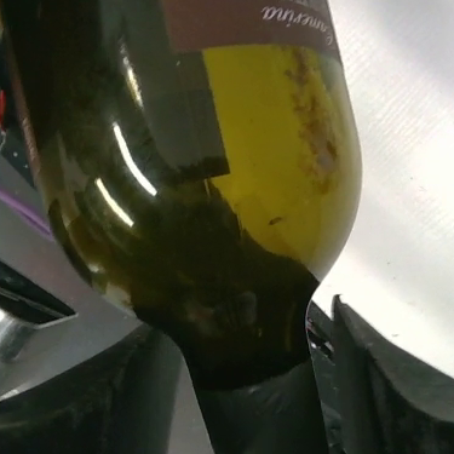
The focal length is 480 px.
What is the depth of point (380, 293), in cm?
38.3
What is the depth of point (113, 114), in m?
0.09
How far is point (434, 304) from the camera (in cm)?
36.7
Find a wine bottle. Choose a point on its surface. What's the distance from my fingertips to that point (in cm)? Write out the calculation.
Where the fingertips would meet: at (256, 310), depth: about 14.9 cm
Wine bottle: at (179, 81), depth: about 8.8 cm
Forward = object depth - fingertip depth = 8.8 - 14.9 = -6.1 cm
Right of the fingertips: about -1.2 cm
Down from the fingertips: about -5.0 cm
Distance = sqrt(forward^2 + right^2 + down^2) = sqrt((-6.1)^2 + (-1.2)^2 + (-5.0)^2) = 8.0 cm
